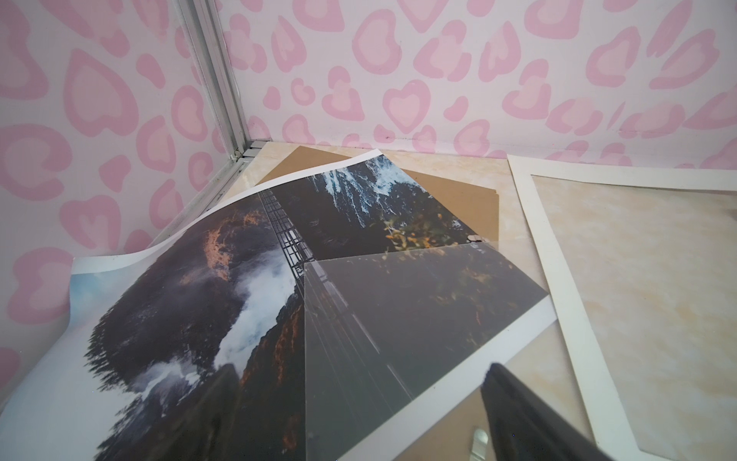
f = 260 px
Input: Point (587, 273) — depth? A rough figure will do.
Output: 0.25m
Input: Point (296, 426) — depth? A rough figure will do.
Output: 0.16m
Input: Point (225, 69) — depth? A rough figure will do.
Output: 0.40m
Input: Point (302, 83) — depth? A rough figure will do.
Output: 0.41m
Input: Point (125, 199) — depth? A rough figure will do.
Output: 0.30m
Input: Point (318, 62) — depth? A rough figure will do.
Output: 0.39m
